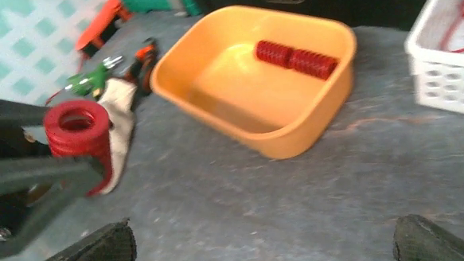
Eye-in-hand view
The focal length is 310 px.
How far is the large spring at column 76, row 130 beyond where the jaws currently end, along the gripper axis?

Around 7.5cm to go.

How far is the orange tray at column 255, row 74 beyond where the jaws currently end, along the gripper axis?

Around 34.1cm to go.

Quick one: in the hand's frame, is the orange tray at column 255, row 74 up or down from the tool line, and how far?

It's 5.3cm down in the gripper's frame.

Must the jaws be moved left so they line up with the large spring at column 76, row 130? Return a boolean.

true

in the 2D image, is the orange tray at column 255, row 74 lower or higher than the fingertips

The orange tray at column 255, row 74 is higher in the 2D image.

